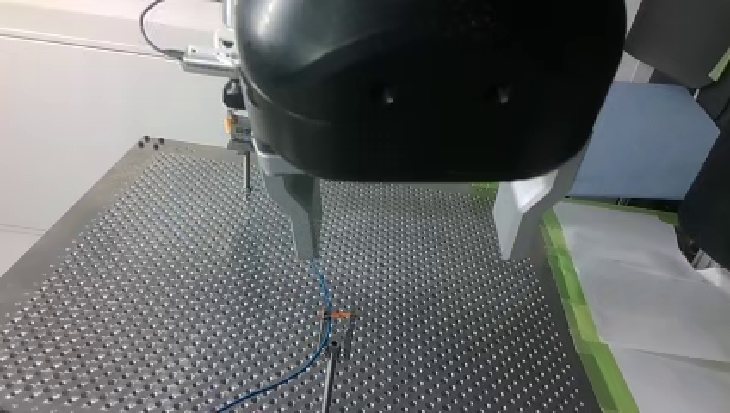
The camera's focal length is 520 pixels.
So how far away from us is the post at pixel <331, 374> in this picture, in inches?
22.4
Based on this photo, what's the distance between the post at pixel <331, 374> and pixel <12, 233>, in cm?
172.5
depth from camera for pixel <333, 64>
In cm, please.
8.0
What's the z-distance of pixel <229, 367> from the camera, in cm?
62.3
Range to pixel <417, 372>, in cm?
65.3
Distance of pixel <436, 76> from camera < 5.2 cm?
no
